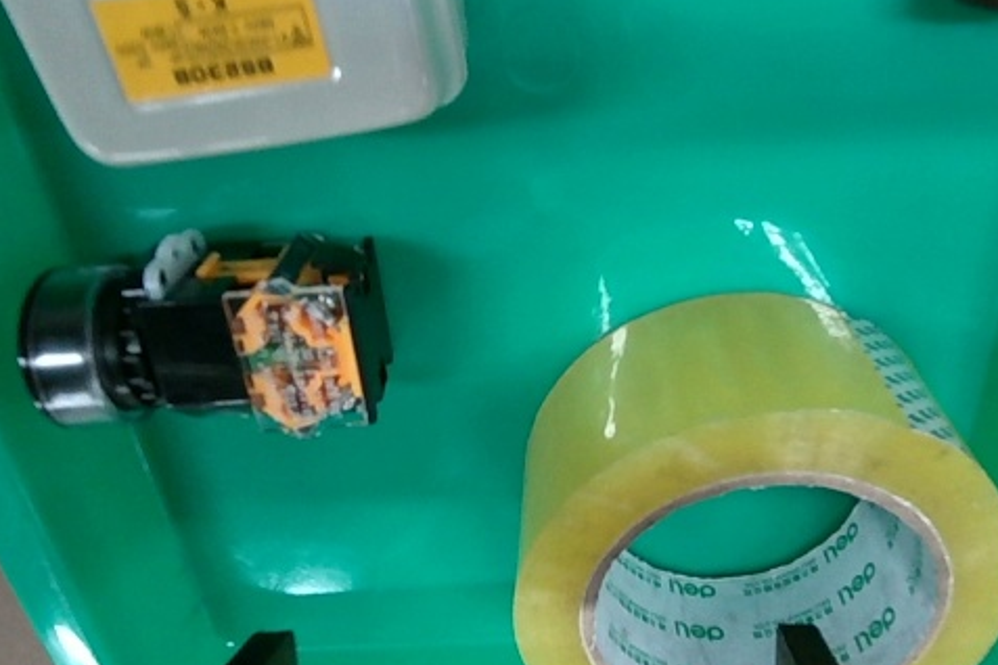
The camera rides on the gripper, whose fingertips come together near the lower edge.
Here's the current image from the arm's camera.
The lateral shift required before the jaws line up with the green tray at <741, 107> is 4.1 centimetres right.
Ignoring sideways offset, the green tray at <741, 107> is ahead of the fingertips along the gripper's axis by 1.5 centimetres.
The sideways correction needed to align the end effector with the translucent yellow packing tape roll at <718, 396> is 3.5 centimetres right.
